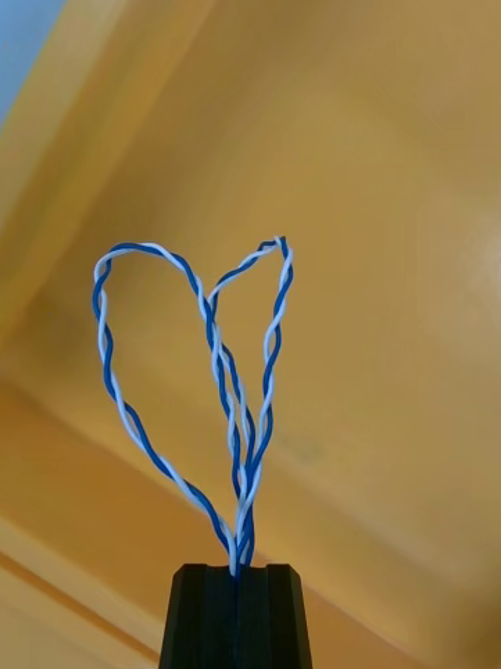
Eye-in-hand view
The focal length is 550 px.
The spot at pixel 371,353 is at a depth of 24 cm.
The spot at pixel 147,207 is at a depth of 23 cm.
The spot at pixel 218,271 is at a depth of 24 cm.
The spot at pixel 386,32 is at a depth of 20 cm.
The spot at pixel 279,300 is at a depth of 24 cm.
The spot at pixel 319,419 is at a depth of 26 cm.
